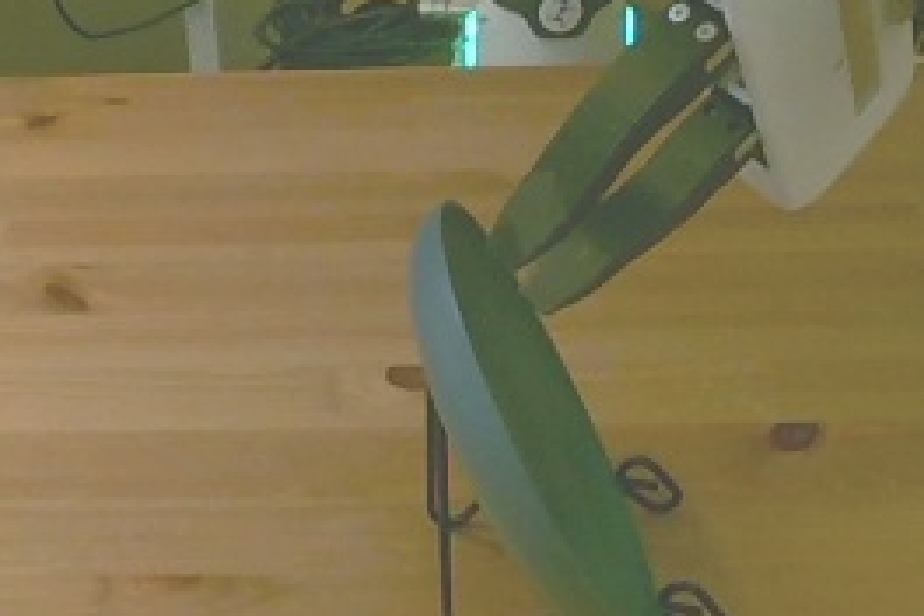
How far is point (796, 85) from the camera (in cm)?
46.0
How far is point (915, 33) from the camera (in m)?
0.50
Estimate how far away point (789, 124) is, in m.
0.47
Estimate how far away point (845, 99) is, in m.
0.49
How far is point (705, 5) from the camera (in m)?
0.44
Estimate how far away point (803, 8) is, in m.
0.43
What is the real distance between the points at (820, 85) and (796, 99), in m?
0.01
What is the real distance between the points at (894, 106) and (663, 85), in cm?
14.0
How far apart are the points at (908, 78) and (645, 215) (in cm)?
12.8
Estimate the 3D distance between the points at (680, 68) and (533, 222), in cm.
6.8
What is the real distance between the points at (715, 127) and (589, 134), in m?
0.06
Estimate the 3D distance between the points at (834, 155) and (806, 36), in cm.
8.8
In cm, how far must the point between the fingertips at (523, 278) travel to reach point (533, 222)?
2.7
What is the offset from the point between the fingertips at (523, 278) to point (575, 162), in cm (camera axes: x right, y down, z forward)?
1.5, -3.9, -2.0
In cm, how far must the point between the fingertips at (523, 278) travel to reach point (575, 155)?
4.8
